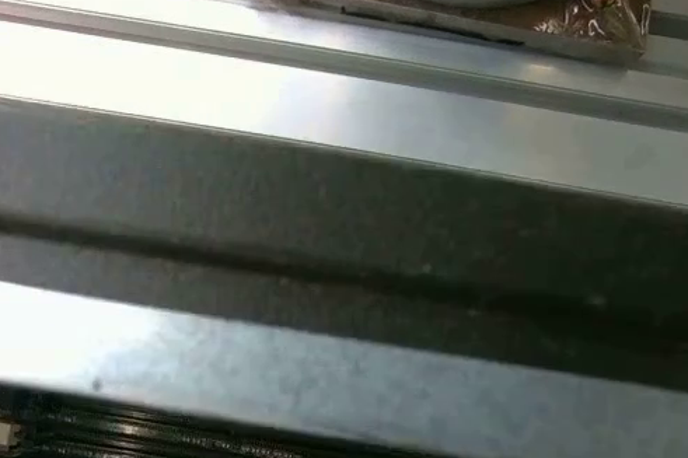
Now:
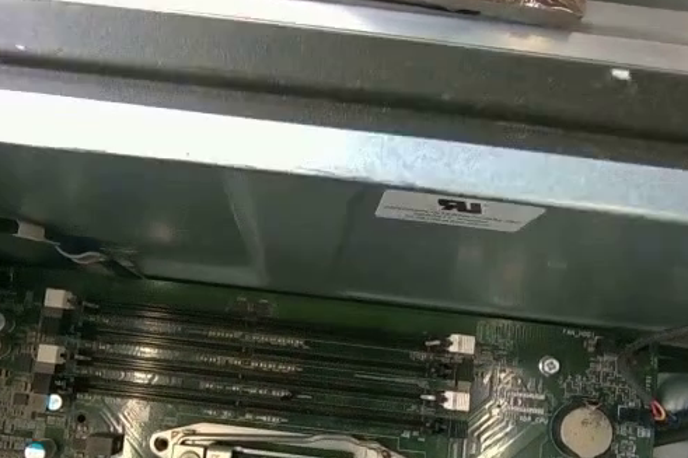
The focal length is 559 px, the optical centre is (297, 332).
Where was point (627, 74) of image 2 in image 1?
moved
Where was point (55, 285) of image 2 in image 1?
hidden
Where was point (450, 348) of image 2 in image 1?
hidden
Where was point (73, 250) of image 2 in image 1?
hidden
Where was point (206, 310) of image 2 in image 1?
hidden
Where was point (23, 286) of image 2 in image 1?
out of view
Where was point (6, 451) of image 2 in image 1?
out of view
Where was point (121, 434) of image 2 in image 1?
out of view
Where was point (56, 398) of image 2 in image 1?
out of view
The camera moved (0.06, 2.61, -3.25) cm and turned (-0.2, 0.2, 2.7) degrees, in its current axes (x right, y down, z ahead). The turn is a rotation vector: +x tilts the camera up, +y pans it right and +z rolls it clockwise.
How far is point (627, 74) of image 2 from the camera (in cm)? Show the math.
Same point in image 1: it moved, so can't triangulate
Estimated depth ≈ 6.9 cm
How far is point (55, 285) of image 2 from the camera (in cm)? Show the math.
Same point in image 1: hidden, so can't triangulate
Estimated depth ≈ 21.7 cm
